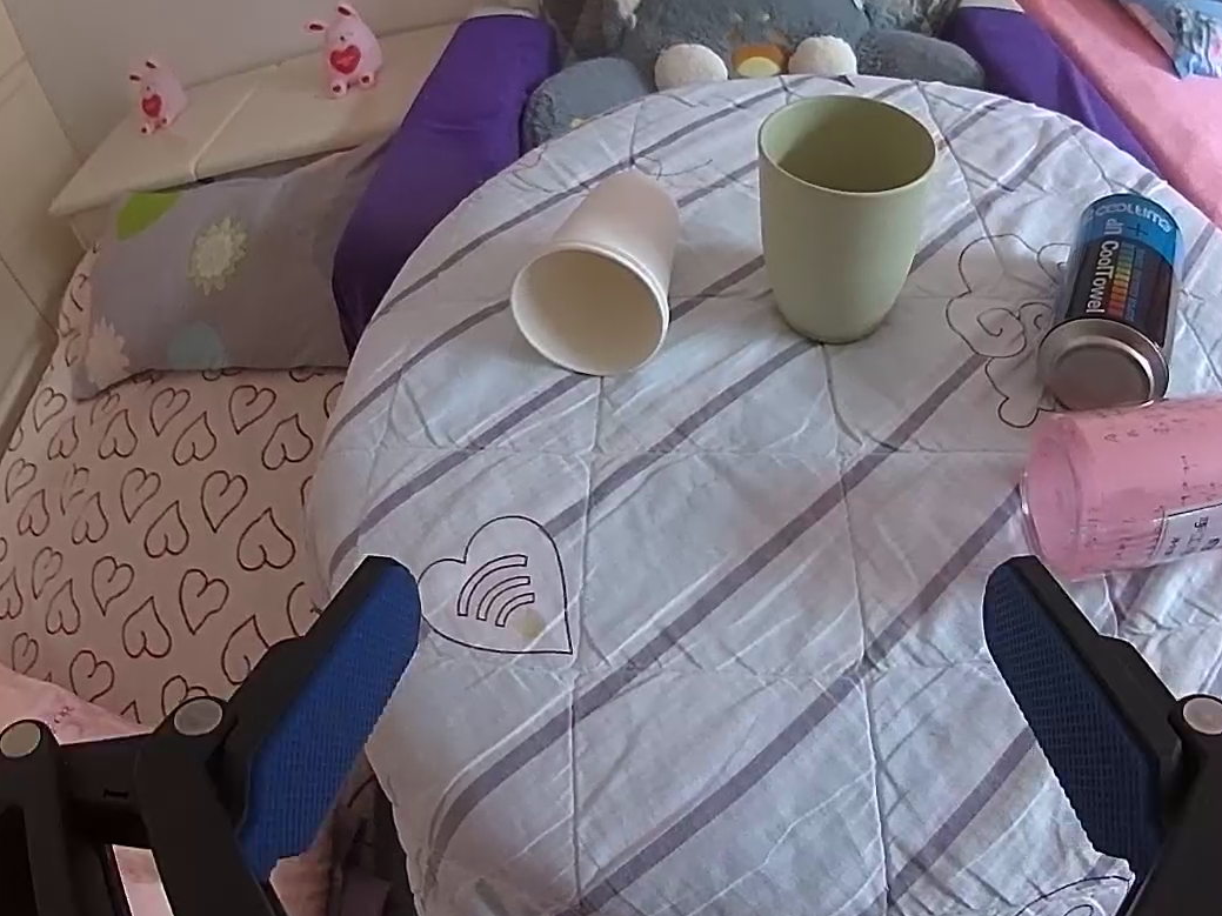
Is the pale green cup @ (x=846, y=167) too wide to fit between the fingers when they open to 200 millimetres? No
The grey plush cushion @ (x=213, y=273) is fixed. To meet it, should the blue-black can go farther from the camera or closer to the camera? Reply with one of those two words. Farther
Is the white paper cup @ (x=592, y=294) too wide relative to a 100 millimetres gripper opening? No
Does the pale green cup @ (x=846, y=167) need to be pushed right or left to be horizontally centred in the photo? Left
